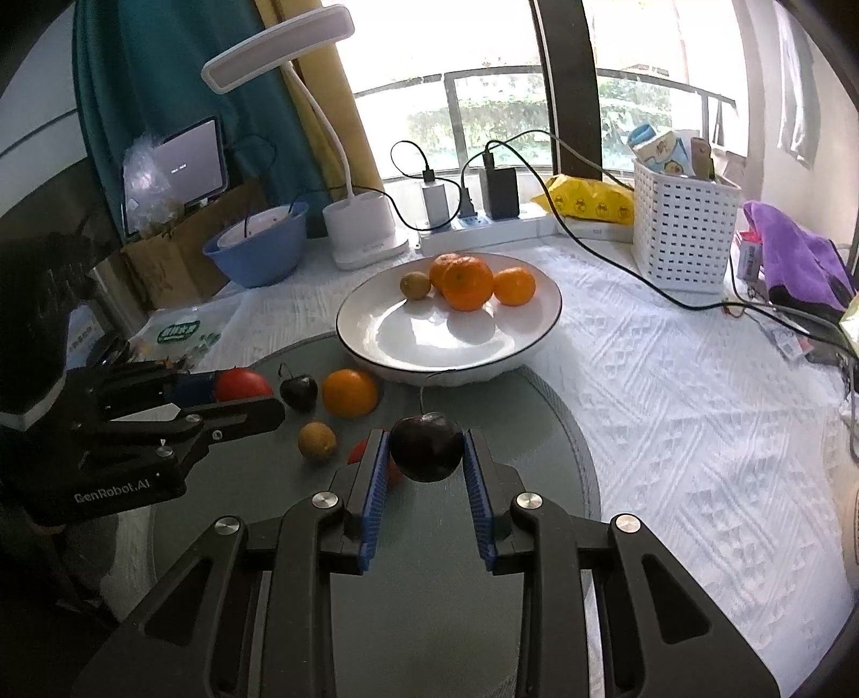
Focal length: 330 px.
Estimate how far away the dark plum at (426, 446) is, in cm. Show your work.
Physical size ≈ 2.5 cm
Opposite edges: (420, 414), (434, 482)
Apparent size = sqrt((434 - 420)^2 + (482 - 414)^2) = 69 px
Depth = focal length * physical size / apparent size = 330 * 2.5 / 69 = 12.0 cm
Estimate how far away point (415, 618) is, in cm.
11.5
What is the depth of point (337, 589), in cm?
13.0
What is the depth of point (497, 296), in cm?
26.8
